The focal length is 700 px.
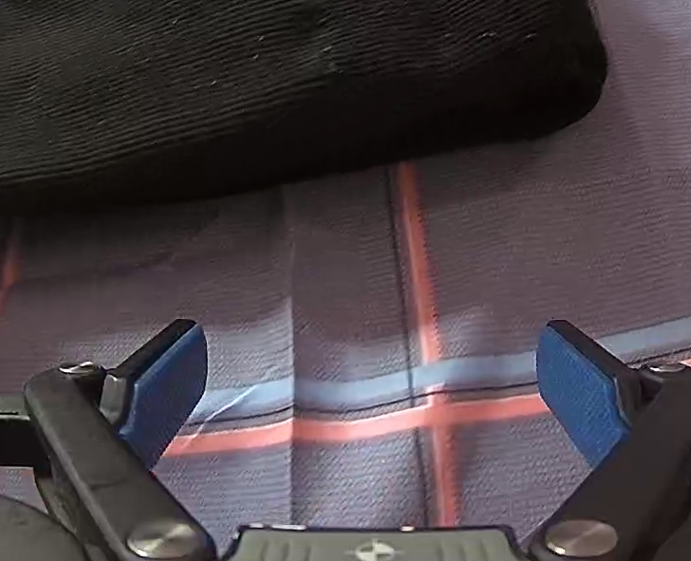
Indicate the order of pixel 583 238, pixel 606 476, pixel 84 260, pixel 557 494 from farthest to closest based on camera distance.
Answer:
pixel 84 260 → pixel 583 238 → pixel 557 494 → pixel 606 476

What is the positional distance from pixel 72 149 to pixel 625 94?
181 mm

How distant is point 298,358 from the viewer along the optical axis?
0.200 metres

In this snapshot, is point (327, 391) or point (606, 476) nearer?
point (606, 476)

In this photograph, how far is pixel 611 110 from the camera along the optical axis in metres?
0.217

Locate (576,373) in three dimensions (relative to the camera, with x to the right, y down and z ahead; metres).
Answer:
(0.038, 0.016, 0.115)

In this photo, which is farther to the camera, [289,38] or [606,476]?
[289,38]

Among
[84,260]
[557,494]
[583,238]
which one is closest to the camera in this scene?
[557,494]

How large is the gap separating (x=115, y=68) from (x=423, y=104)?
10.0cm

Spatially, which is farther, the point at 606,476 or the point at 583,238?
the point at 583,238

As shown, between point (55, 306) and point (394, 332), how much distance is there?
111mm

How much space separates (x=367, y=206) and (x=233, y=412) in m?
0.075

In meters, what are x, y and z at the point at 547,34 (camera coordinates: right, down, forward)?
(0.055, -0.066, 0.179)

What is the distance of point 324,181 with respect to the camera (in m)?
0.225

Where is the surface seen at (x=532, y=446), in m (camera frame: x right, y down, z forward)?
(0.048, 0.045, 0.179)

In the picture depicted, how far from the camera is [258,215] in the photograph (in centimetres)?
22.4

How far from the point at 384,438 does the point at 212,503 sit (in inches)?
1.98

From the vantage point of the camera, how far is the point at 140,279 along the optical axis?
0.222m

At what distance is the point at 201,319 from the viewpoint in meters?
0.211

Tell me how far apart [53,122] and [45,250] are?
0.157ft

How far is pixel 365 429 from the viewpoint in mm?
188

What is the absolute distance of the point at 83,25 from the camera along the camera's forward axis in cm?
22.4

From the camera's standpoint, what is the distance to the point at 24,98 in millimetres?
216
